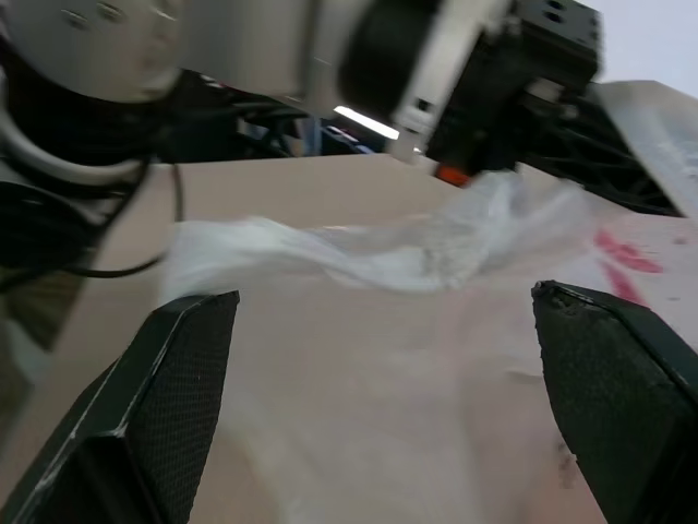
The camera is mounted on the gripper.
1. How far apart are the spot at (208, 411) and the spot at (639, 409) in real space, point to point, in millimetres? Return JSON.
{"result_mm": 71}
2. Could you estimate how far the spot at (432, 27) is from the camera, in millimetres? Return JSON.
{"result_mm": 129}
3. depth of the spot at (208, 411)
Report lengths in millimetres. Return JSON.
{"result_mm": 79}
